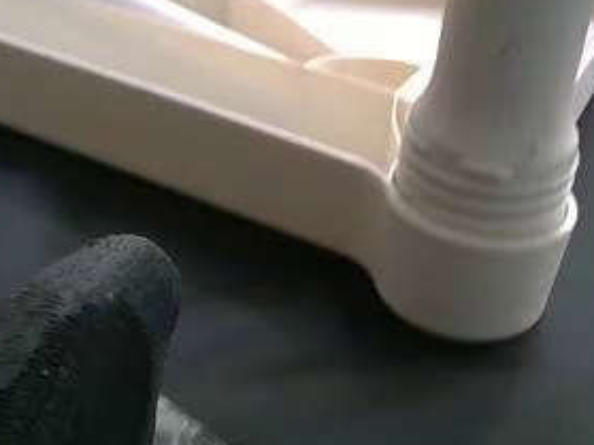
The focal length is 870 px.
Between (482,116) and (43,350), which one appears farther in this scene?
(482,116)

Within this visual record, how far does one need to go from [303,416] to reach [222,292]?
52mm

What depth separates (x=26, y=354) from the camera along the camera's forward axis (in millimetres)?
74

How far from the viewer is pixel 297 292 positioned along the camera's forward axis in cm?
26.1

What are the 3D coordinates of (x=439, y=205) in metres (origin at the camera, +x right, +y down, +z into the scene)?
(0.039, -0.005, 0.233)

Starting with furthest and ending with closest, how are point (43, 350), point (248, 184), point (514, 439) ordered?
point (248, 184), point (514, 439), point (43, 350)

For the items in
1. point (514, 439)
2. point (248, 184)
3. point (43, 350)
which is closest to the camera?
point (43, 350)

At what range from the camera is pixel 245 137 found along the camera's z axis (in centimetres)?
27.2

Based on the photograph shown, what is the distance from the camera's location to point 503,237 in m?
0.231

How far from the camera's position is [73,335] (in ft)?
0.253

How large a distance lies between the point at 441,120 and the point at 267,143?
0.063m

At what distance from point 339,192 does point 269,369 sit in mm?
60

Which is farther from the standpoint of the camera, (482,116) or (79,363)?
(482,116)

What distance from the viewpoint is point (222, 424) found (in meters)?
0.215

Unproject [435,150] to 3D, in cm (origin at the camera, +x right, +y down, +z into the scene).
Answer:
(3.7, -1.9, 23.0)

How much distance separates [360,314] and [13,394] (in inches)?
7.50

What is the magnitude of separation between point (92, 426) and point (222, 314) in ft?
0.566

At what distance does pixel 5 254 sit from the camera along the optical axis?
26.5 cm

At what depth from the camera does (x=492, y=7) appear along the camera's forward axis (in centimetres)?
20.6

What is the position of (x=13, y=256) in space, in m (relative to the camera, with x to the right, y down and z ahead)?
(-0.083, 0.010, 0.264)

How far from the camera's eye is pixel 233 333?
0.243 metres

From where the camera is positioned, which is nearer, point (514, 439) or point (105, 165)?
point (514, 439)

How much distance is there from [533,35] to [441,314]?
0.083 metres
